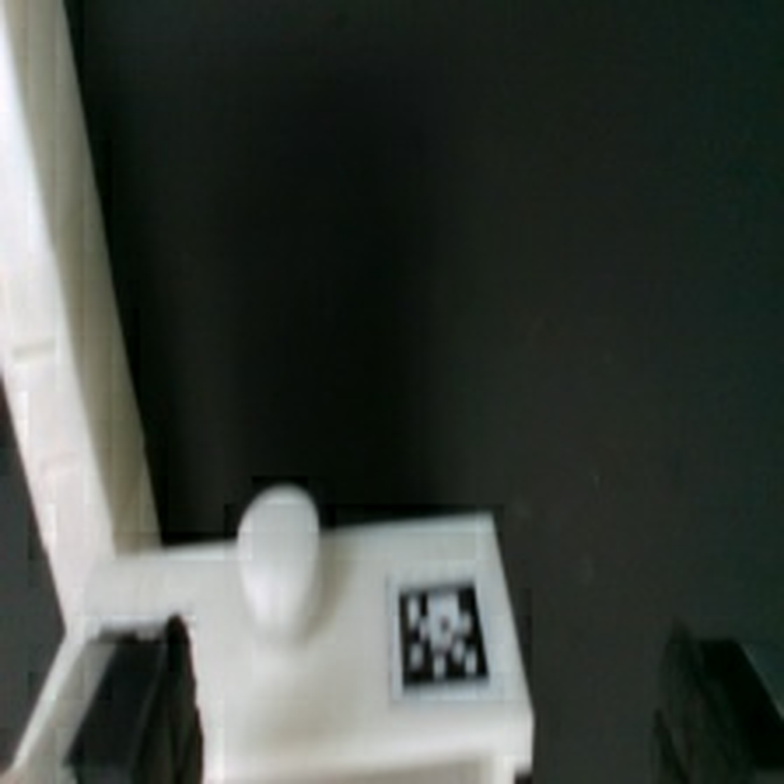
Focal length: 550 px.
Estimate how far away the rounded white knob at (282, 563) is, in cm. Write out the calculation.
Physical span ≈ 1.8 cm
Opposite edges: (239, 563), (316, 563)
Span in the image = 316 - 239 = 77 px
Depth = focal length × physical span / span in the image = 550 × 1.8 / 77 = 12.9 cm
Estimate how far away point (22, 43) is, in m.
0.135
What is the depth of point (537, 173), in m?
0.179
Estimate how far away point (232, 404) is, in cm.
19.4
